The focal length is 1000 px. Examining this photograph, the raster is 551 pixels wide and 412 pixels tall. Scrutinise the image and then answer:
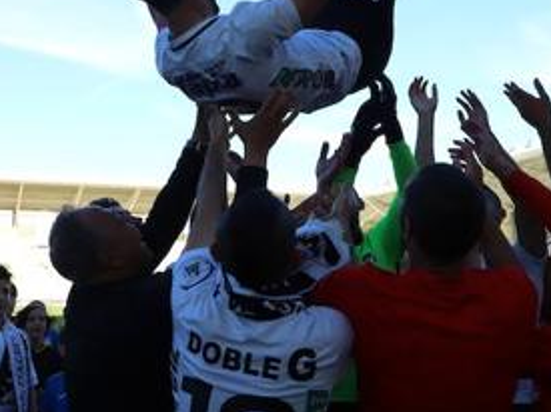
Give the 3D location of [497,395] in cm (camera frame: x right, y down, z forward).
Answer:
(62, 53, 285)

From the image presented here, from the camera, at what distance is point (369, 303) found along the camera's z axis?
2871 mm

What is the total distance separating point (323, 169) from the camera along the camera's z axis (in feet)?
13.1

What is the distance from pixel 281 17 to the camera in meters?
3.18

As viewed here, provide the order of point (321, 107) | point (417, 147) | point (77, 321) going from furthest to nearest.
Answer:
point (417, 147)
point (321, 107)
point (77, 321)

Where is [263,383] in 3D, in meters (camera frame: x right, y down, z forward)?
(-0.03, 0.48, 2.76)

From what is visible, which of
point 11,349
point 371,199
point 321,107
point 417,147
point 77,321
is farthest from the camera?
point 371,199

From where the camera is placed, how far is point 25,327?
812 centimetres

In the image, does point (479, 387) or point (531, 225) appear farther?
point (531, 225)

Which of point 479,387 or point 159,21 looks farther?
point 159,21

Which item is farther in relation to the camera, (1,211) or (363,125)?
(1,211)

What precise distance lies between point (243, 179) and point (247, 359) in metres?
0.56

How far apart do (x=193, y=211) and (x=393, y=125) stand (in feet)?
3.79

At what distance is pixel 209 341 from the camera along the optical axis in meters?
2.81

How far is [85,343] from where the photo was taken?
10.3 feet

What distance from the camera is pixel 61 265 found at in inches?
129

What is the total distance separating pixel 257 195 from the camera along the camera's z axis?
272 cm

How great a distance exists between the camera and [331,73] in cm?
354

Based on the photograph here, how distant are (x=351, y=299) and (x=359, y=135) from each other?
149 cm

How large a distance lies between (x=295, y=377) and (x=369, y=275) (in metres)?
0.39

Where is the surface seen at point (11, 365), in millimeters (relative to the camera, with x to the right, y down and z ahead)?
(-1679, 1006, 6471)

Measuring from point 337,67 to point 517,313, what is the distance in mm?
1154

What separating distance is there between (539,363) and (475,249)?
16.3 inches
